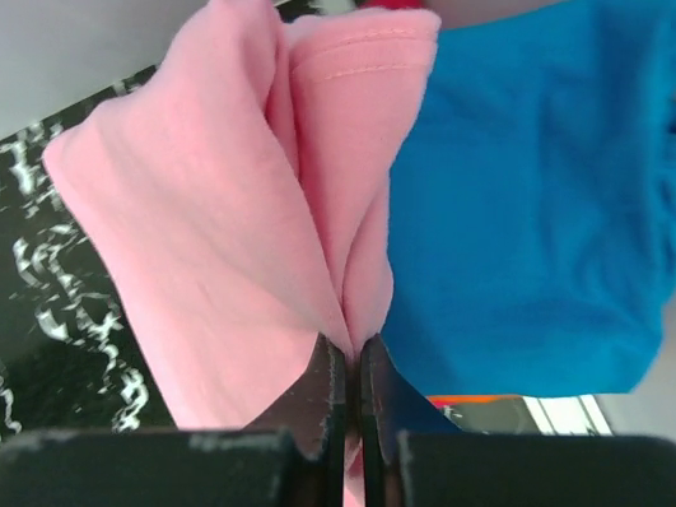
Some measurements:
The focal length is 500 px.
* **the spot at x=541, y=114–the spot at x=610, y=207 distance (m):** 0.05
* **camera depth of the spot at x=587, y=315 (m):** 0.25
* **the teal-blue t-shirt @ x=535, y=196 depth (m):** 0.24
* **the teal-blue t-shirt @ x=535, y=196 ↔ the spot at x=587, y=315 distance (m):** 0.07
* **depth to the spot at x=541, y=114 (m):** 0.22
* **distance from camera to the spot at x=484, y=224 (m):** 0.25
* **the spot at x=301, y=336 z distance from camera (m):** 0.15
